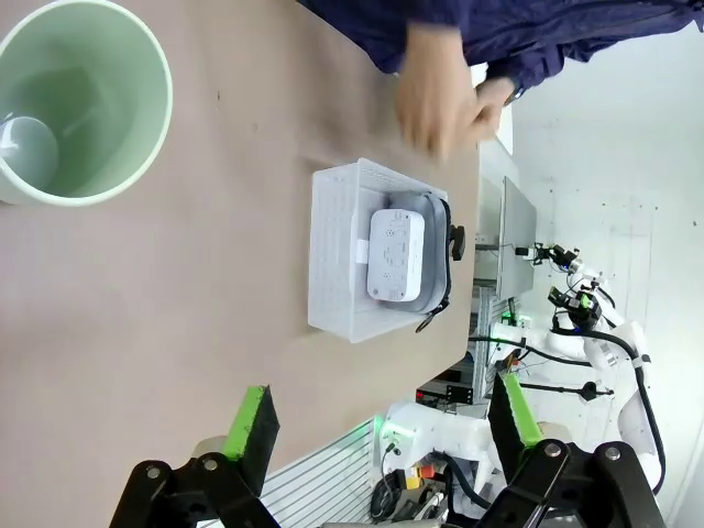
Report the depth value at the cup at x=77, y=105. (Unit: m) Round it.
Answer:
About 0.18 m from the camera.
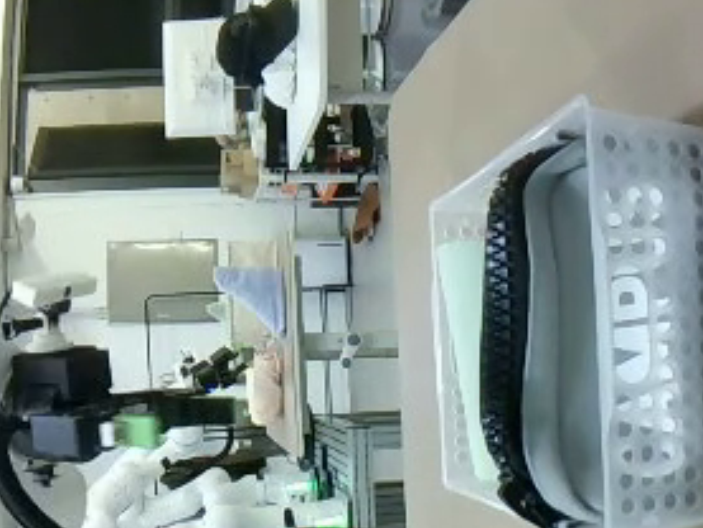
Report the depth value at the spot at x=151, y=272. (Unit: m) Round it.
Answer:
About 5.47 m from the camera.
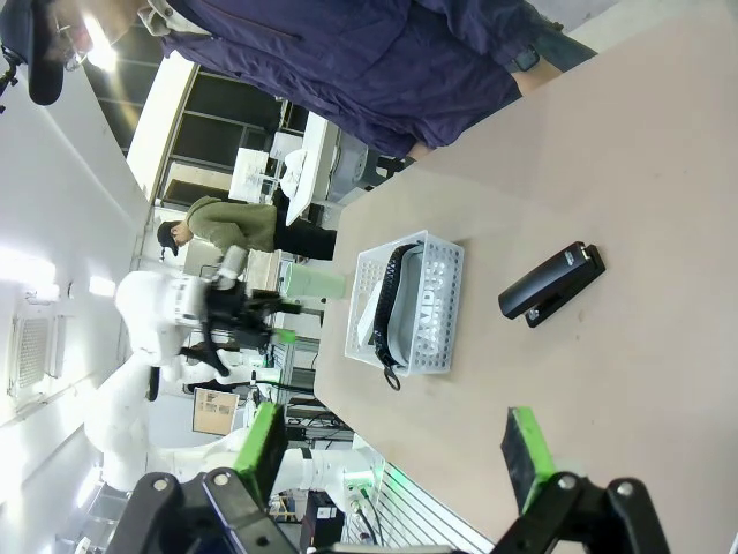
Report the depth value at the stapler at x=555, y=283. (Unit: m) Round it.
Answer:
About 0.38 m from the camera.
